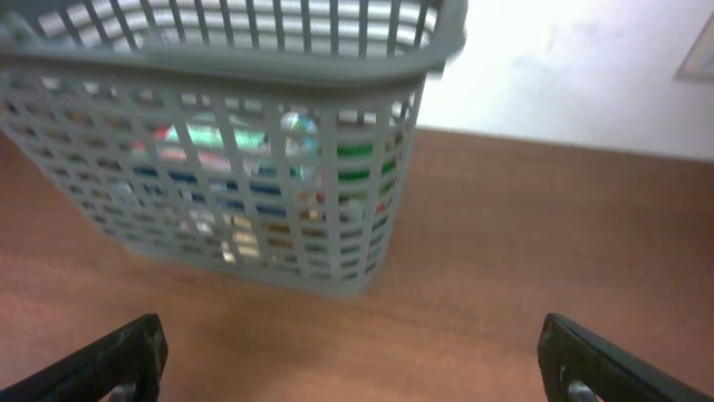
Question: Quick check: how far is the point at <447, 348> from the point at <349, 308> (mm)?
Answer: 108 millimetres

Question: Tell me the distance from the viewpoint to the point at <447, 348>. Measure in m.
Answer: 0.358 metres

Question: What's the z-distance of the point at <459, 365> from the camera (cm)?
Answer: 34.5 centimetres

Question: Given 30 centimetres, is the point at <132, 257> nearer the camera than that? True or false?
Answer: false

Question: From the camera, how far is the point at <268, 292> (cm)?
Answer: 40.8 centimetres

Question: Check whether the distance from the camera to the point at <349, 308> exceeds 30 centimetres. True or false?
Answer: true

